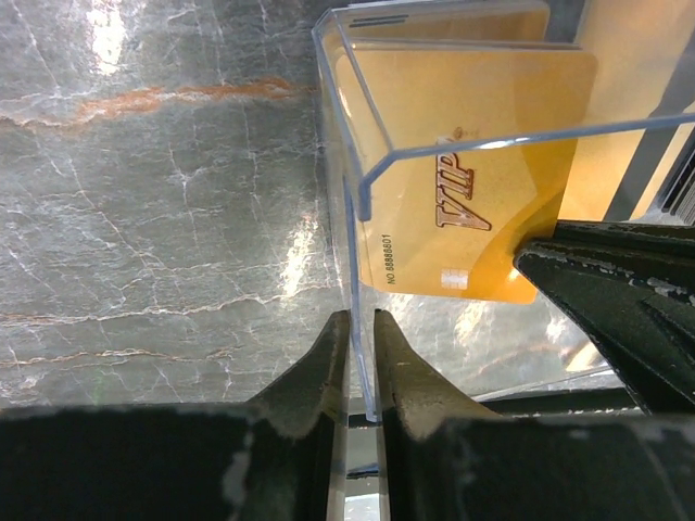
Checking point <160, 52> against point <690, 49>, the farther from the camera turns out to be point <690, 49>.
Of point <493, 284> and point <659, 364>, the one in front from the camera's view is point <659, 364>.
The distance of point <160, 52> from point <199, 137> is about 24 millimeters.
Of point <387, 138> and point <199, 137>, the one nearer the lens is point <387, 138>.
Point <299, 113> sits 131 millimeters from the camera.
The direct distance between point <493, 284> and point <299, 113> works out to 78 millimeters.
